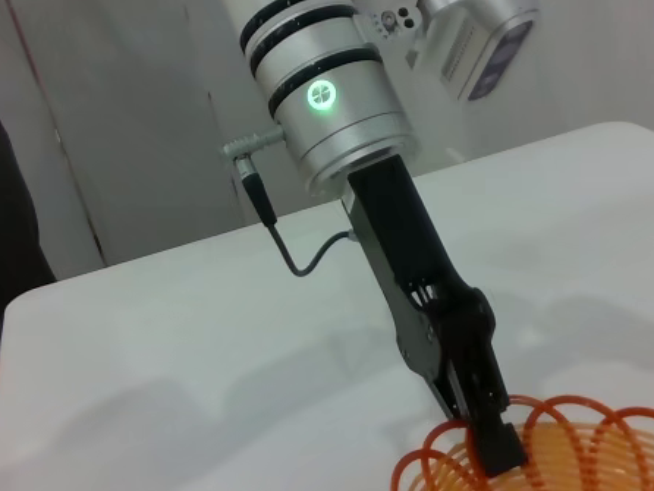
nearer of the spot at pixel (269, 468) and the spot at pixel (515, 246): the spot at pixel (269, 468)
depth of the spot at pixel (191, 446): 52 centimeters
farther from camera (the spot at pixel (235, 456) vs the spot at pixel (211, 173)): the spot at pixel (211, 173)
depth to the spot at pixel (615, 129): 87 centimeters
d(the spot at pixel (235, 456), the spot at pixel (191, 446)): 3 centimeters
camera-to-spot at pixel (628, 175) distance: 77 centimeters
